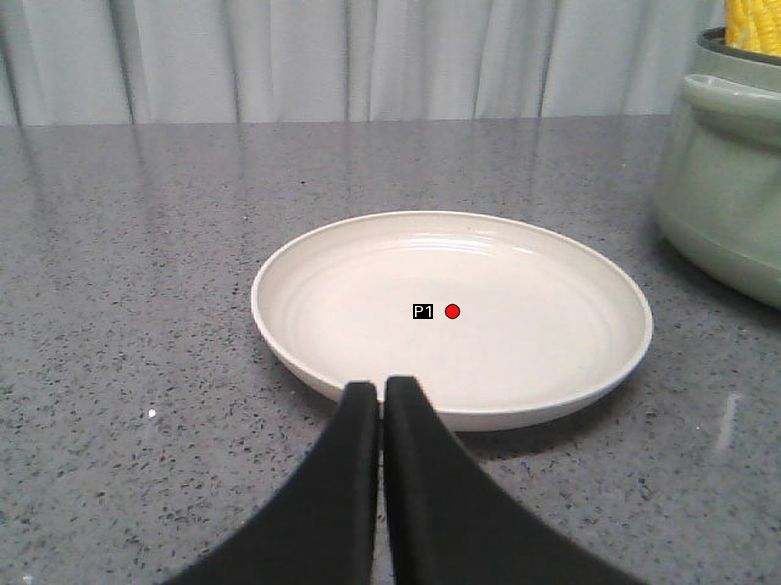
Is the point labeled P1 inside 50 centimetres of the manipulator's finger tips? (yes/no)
yes

